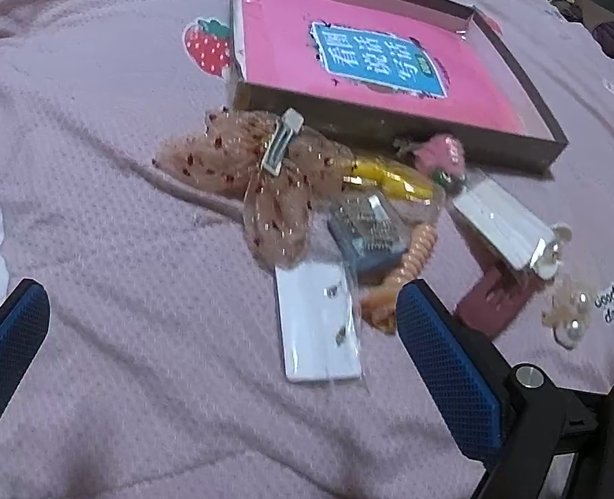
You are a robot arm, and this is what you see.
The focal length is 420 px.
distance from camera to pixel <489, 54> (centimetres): 43
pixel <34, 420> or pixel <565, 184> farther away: pixel <565, 184>
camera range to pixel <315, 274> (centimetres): 23
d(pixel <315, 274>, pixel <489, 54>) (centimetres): 37
